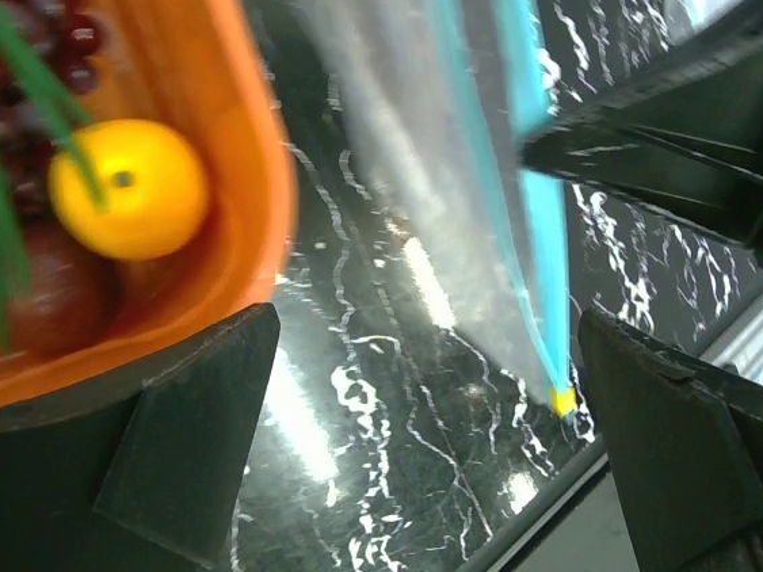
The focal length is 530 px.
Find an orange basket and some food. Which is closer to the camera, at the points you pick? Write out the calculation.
Orange basket: at (178, 64), depth ≈ 25.5 cm
Food: at (151, 171), depth ≈ 22.4 cm
Depths: 22.4 < 25.5
Answer: food
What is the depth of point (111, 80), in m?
0.30
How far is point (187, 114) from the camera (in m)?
0.27
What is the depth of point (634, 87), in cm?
16.4
